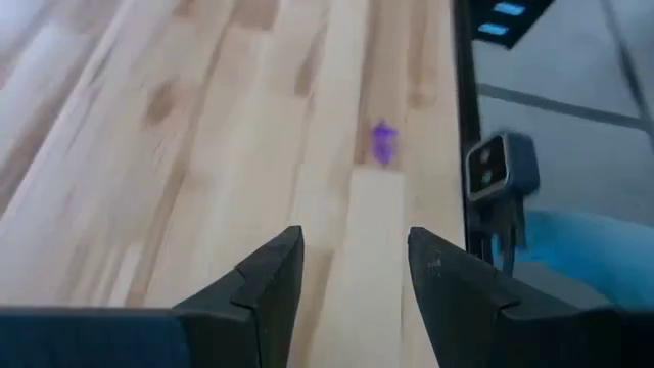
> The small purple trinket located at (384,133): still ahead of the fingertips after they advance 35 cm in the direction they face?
nope
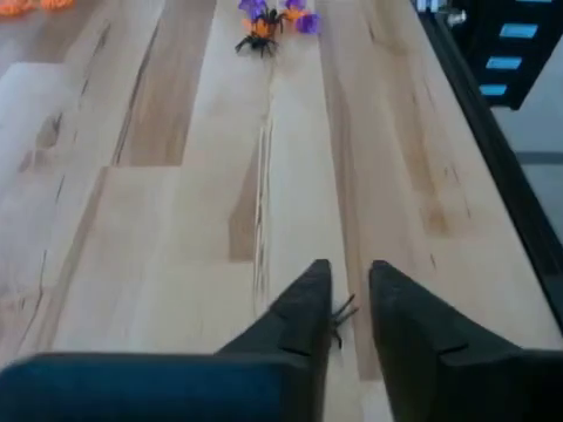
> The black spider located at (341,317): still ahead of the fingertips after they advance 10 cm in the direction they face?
nope
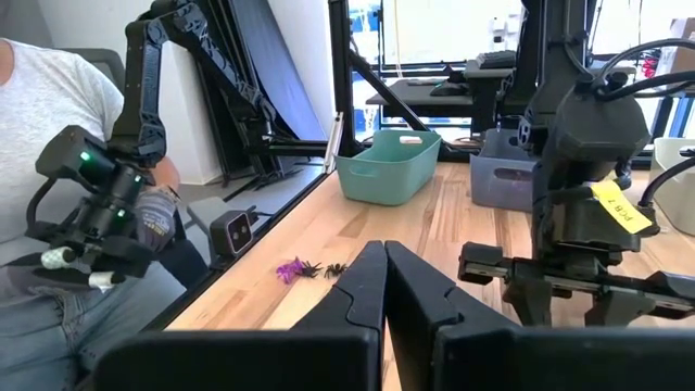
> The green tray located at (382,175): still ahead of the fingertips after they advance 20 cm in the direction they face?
yep
